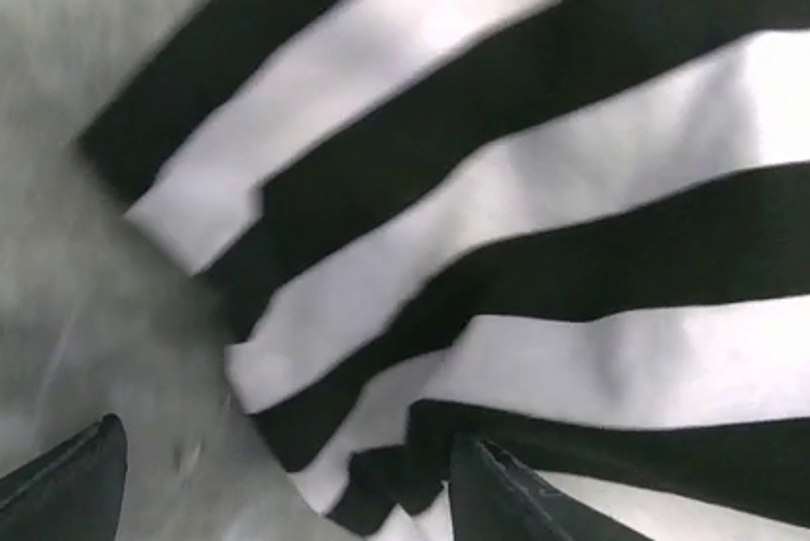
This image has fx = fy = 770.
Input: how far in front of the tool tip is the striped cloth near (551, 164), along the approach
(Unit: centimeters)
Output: 2.4
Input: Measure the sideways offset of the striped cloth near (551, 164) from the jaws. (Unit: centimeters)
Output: right by 4.5
